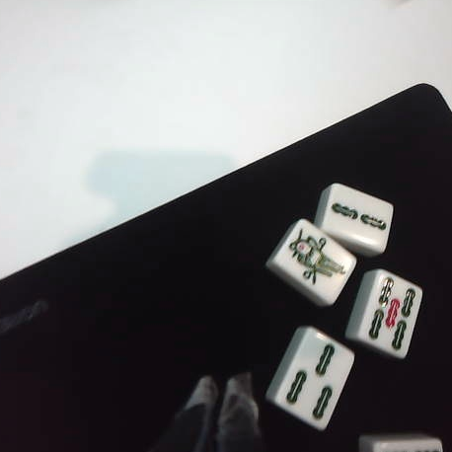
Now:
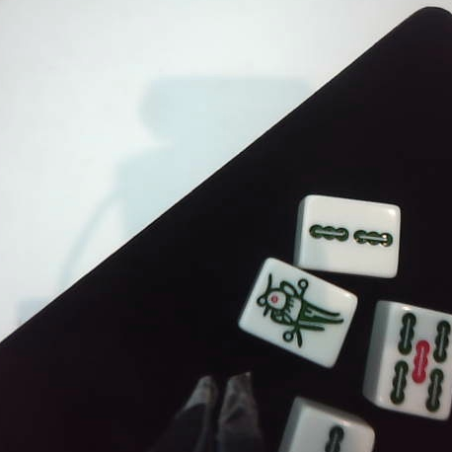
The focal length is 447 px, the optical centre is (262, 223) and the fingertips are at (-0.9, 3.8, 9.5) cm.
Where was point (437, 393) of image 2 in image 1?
[400, 337]
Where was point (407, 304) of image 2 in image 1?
[388, 271]
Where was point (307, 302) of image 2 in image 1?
[323, 254]
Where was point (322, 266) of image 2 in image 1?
[337, 233]
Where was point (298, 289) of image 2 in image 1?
[319, 244]
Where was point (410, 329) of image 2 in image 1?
[388, 289]
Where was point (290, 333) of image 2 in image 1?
[308, 272]
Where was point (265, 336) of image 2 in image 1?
[291, 271]
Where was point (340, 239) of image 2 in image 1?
[352, 217]
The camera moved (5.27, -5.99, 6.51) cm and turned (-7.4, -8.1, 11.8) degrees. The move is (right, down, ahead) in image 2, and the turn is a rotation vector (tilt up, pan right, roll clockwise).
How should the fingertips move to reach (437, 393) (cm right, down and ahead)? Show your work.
Same point in image 1: (400, 337)
Lens distortion: small
Without the rotation = (400, 337) rotated by (7.4, 8.1, -11.8) degrees = (485, 244)
Shift in y = 244 − 393 = -149 px
Pixels from centre = 244 − 223 = 21 px
Depth = (focal length × move down − pixels from centre × move ahead) ÷ shift = (447 × (-5.99) − 21 × 6.51) ÷ (-149) = (-2677.53 − 136.71) ÷ (-149) = -2814.24 ÷ (-149) = 18.9 cm
Right of the camera = (x − centre x) × depth ÷ focal length = (437 − 262) × 18.9 ÷ 447 = 7.4 cm
Down from the camera = (y − centre y) × depth ÷ focal length = (393 − 223) × 18.9 ÷ 447 = 7.2 cm
Offset = (right, down, depth) − fingertips = (7.4, 7.2, 18.9) − (-0.9, 3.8, 9.5) = (8.3, 3.4, 9.4) cm
Between the fingers? no
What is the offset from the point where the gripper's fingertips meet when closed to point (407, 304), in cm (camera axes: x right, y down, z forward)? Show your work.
Same point in image 1: (388, 271)
Lens distortion: small
Without the rotation = (388, 271) rotated by (7.4, 8.1, -11.8) degrees = (460, 180)
Shift in y = 180 − 304 = -124 px
Pixels from centre = 180 − 223 = -43 px
Depth = (focal length × move down − pixels from centre × move ahead) ÷ shift = (447 × (-5.99) − (-43) × 6.51) ÷ (-124) = (-2677.53 − (-279.93)) ÷ (-124) = -2397.6 ÷ (-124) = 19.3 cm
Right of the camera = (x − centre x) × depth ÷ focal length = (407 − 262) × 19.3 ÷ 447 = 6.3 cm
Down from the camera = (y − centre y) × depth ÷ focal length = (304 − 223) × 19.3 ÷ 447 = 3.5 cm
Offset = (right, down, depth) − fingertips = (6.3, 3.5, 19.3) − (-0.9, 3.8, 9.5) = (7.2, -0.3, 9.8) cm
Between the fingers? no
